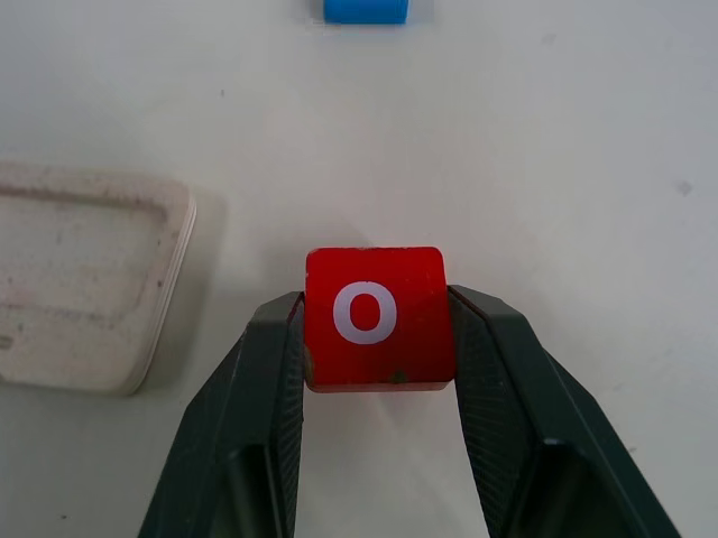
[request] Please tell me the depth of point (74, 212) as seen from the camera. I need it in centimeters.
[reply] roughly 13.5 cm
[request] I'd like to know the distance between point (66, 179) and point (277, 361). I need it in centimeters.
[reply] roughly 10.6 cm
[request] i need the depth for point (604, 337)
I need it in centimeters.
[reply] roughly 12.2 cm
[request] Which is at a greater distance from the camera, point (628, 326) or point (257, 313)?
[reply] point (628, 326)
[request] Point (195, 399) — depth, in centimeters?
[reply] roughly 6.6 cm
[request] What is the true 3D distance from point (257, 313) to point (628, 326), in centimeters?
[reply] roughly 10.4 cm
[request] How far off is point (277, 361) from whoever took this picture, in centimeters?
[reply] roughly 6.9 cm
